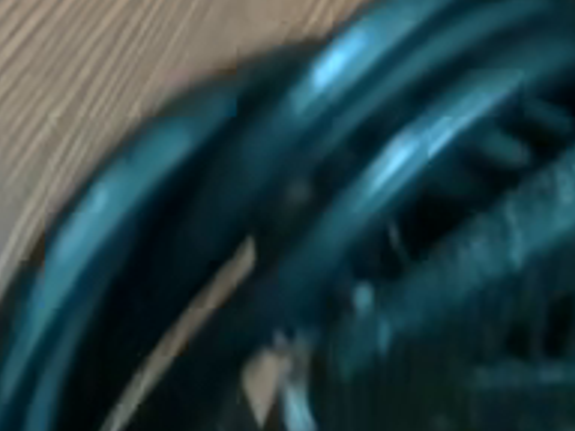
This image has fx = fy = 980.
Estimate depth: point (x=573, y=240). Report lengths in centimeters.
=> ~8.7cm
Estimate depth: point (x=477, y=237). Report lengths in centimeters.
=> ~8.6cm
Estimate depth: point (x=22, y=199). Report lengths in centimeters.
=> ~49.6cm
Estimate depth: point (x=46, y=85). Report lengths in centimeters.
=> ~52.9cm
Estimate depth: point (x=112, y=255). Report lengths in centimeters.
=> ~6.9cm
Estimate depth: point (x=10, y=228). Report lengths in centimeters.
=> ~48.7cm
